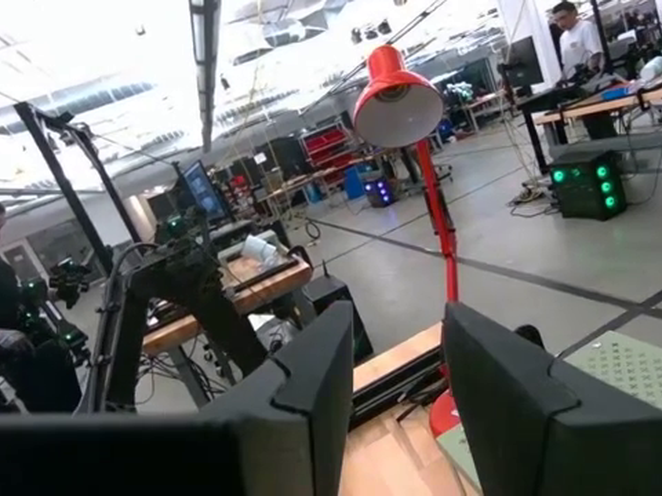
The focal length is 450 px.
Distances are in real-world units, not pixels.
Pixel column 454, row 98 and pixel column 90, row 75 are 3.98 meters apart.
How much farther pixel column 90, row 75 is than pixel column 538, row 208 from the camera: 0.70 meters.
The depth of pixel column 113, row 29 is 4.00 meters.
The depth of pixel column 523, row 73 is 3.51 meters.
Between pixel column 182, row 240 and pixel column 510, row 241, the one more in the foreground is pixel column 182, row 240.
The camera is separated from pixel column 454, row 98 by 5.38 meters.
